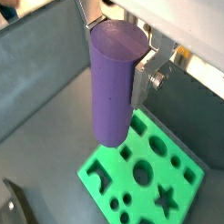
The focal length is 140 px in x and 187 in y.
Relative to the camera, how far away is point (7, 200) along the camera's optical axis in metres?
0.372

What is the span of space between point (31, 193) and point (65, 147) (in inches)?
5.12

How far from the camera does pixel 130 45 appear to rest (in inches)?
4.51

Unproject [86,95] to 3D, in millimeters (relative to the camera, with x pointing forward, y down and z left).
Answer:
(542, -48, 96)

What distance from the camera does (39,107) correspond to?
510 mm

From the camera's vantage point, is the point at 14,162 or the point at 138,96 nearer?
the point at 138,96

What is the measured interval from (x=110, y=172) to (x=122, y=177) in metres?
0.031

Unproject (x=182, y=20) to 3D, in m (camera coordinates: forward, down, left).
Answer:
(0.067, -0.033, -0.033)

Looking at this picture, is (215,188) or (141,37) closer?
(141,37)

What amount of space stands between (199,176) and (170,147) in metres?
0.084

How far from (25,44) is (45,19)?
0.088 m

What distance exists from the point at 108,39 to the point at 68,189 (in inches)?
14.45

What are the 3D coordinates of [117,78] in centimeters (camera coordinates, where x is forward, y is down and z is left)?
(11.5, -2.0, -0.4)

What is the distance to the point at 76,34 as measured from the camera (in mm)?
536

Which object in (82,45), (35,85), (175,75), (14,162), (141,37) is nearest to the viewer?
(141,37)

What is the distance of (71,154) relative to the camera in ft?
1.441

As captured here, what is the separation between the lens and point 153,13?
7.4cm

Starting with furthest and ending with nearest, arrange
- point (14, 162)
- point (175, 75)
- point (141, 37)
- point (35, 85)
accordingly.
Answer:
point (35, 85) → point (14, 162) → point (175, 75) → point (141, 37)

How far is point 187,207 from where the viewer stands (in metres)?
0.335

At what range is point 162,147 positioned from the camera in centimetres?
42.0

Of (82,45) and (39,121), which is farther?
(82,45)

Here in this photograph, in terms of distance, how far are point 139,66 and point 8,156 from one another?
491 mm

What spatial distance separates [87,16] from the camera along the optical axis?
123 mm
